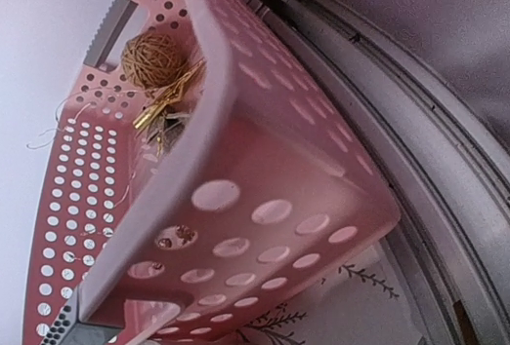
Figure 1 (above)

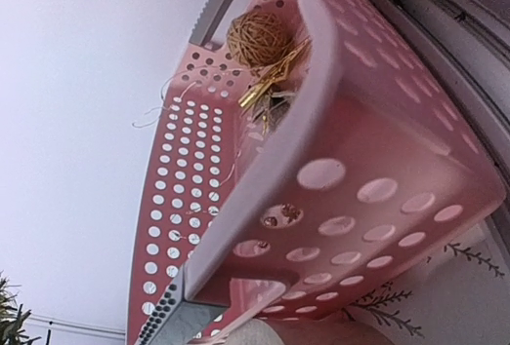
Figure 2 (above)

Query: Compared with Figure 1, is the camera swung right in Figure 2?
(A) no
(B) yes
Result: (A)
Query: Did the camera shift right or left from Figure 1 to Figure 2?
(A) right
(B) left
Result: (B)
